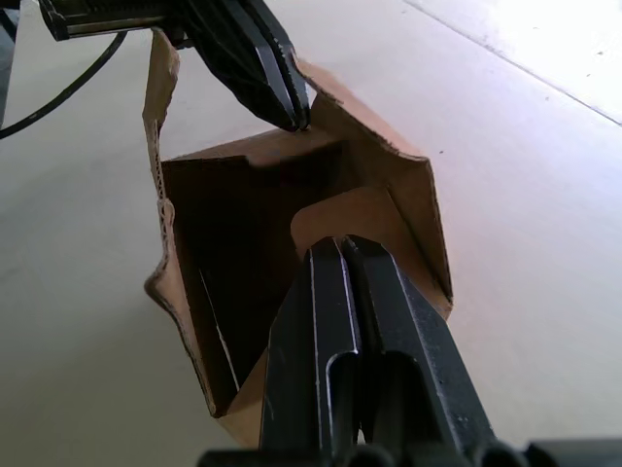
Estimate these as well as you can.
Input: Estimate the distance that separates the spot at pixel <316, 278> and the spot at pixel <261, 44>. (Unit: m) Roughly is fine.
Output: 0.10
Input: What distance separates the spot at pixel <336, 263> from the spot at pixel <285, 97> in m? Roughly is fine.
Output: 0.08
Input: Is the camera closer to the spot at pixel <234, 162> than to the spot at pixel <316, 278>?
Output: nope
